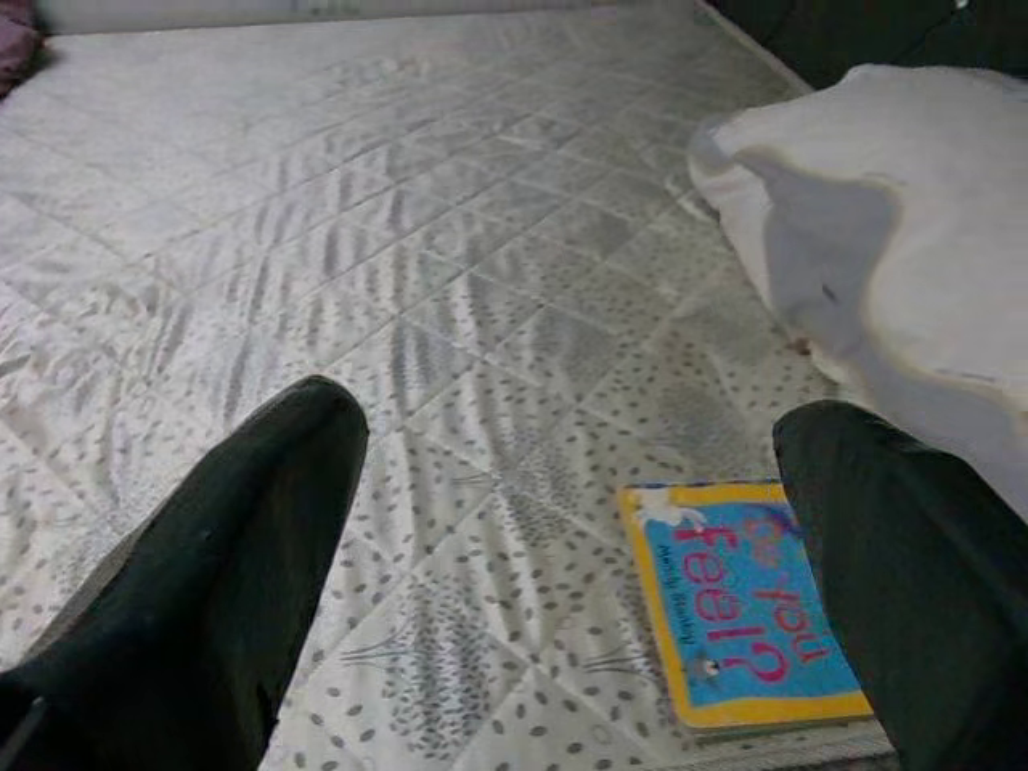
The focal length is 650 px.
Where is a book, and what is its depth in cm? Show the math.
Pixel: (750, 654)
Opposite edges: (711, 485), (777, 727)
Span in pixels = √((777 - 711)² + (727 - 485)²) = 251 px
Real span ≈ 16.3 cm
Depth = focal length · real span / span in pixels = 650 · 16.3 / 251 = 42.2 cm
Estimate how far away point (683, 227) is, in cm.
74.2
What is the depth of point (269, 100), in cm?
100.1
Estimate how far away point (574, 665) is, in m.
0.39
